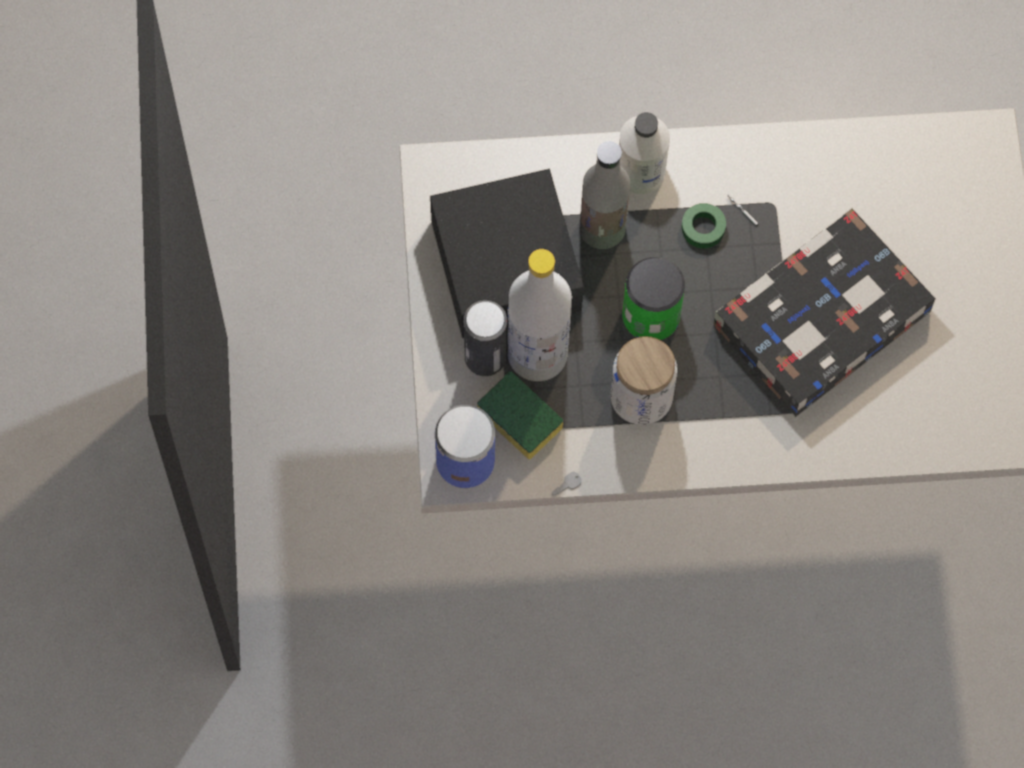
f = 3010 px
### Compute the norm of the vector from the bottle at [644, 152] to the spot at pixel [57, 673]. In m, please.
1.23

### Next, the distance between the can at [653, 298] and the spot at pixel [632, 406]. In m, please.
0.14

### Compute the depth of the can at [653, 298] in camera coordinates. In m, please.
3.75

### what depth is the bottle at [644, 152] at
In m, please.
3.82

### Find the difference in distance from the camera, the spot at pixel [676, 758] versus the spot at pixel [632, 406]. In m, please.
0.60

